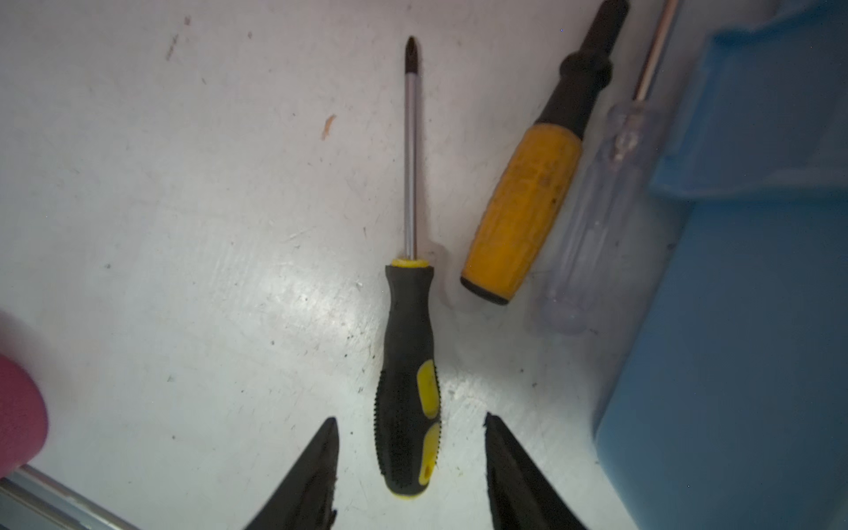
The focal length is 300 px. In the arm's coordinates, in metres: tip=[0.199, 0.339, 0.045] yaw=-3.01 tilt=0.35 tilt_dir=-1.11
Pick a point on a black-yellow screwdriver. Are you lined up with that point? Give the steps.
Black-yellow screwdriver: at (407, 424)
Going straight down, the gripper lands at: (407, 412)
Offset right in the image ≈ -0.001 m
Offset up in the image ≈ -0.004 m
Image right, in the arm's axes = (cos(yaw), sin(yaw)) = (cos(-3.01), sin(-3.01)) = (-0.991, -0.131)
Image up, in the arm's axes = (-sin(yaw), cos(yaw)) = (0.131, -0.991)
Move = offset right × image right + offset up × image up = -0.001 × (-0.991, -0.131) + (-0.004) × (0.131, -0.991) = (0.000, 0.004) m
Target = tip + move = (0.199, 0.339) + (0.000, 0.004) = (0.199, 0.343) m
Length of the move = √(0.000² + 0.004²) = 0.004 m
Lined up (within 0.02 m)? 0.004 < 0.02, so yes
